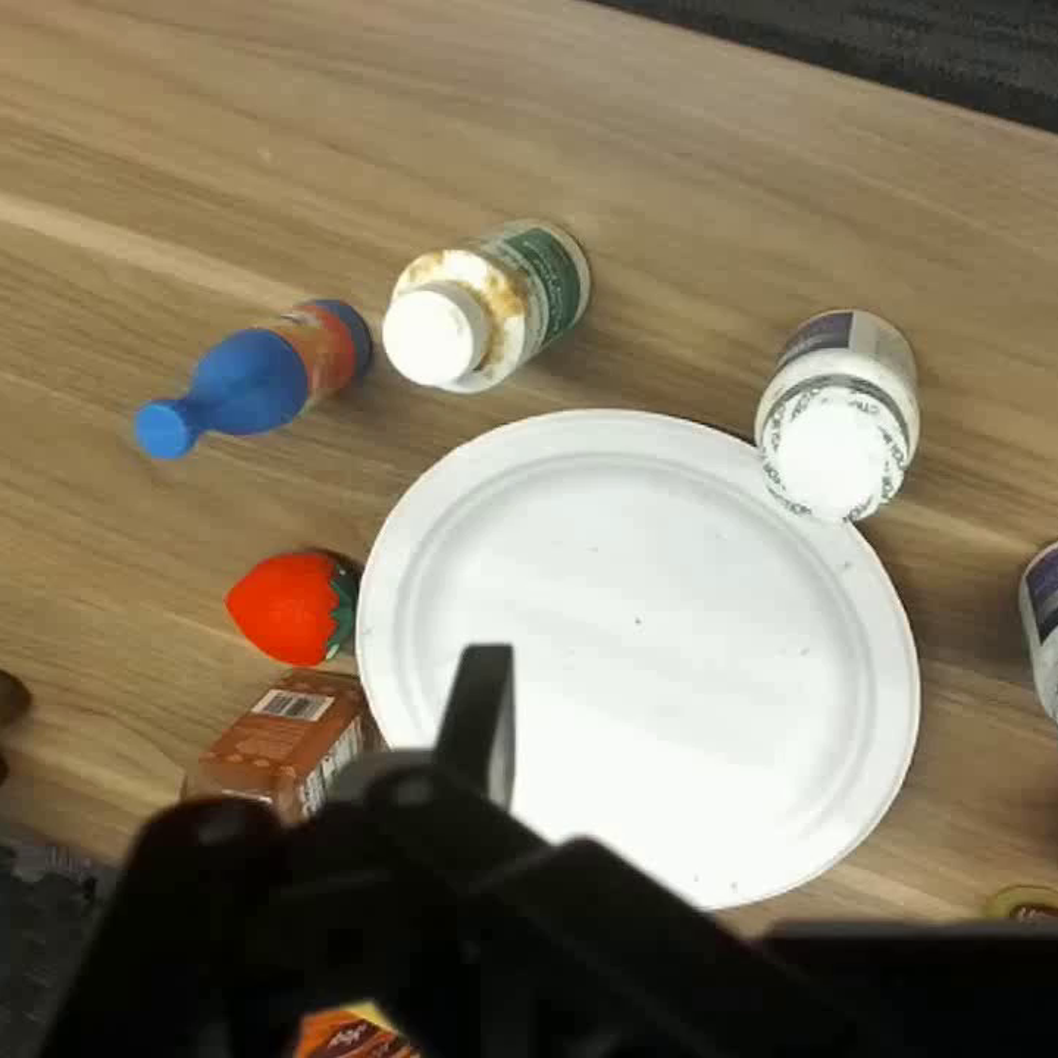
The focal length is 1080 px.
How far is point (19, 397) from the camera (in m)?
0.454
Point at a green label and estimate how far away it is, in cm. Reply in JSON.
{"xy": [550, 281], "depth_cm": 33.2}
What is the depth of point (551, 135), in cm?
35.7
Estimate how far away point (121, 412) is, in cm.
44.4
